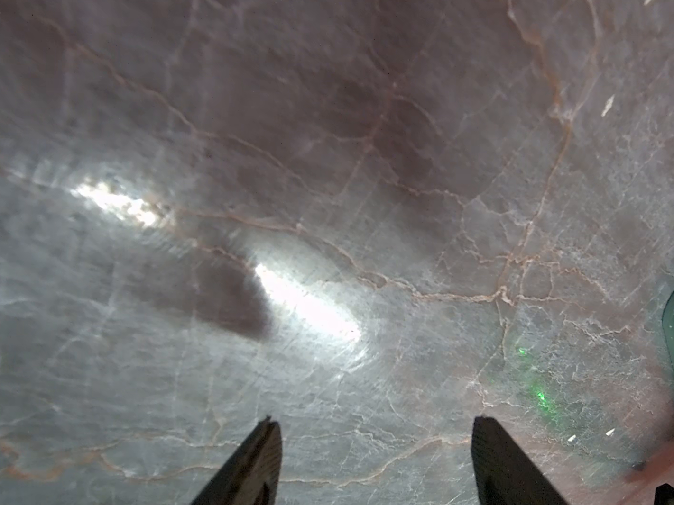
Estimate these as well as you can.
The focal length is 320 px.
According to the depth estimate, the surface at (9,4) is 6.6cm from the camera.
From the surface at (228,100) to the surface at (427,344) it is 11.0cm.
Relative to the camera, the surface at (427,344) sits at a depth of 13.3cm.
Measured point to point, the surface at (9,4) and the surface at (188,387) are 10.0cm apart.
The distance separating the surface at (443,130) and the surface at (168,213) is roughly 7.8cm.
